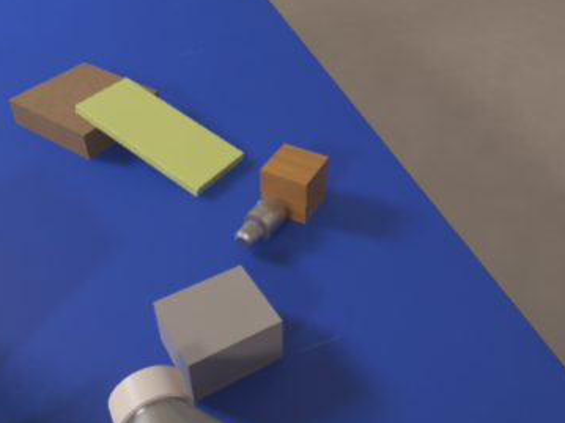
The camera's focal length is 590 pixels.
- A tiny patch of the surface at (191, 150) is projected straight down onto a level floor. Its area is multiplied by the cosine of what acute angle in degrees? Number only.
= 13
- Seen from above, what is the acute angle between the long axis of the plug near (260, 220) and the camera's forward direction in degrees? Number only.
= 31
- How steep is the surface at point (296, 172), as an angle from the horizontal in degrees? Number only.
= 1
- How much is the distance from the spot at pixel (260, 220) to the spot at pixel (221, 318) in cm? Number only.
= 8
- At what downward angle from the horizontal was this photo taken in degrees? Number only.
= 41
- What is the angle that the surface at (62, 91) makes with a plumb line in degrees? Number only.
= 90
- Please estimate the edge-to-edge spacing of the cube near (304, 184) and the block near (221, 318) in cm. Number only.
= 7
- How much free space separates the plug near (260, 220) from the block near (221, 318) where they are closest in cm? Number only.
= 3
